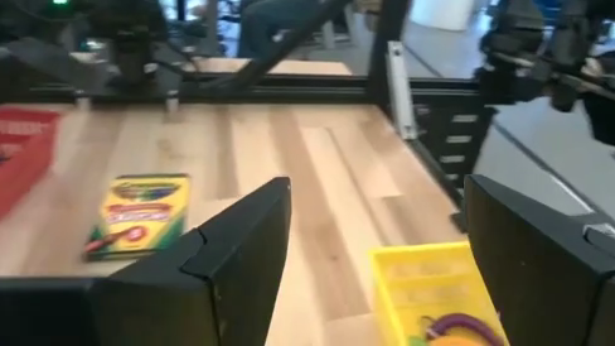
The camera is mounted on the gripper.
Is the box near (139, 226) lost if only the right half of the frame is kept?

Yes.

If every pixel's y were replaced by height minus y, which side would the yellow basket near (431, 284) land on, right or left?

Right.

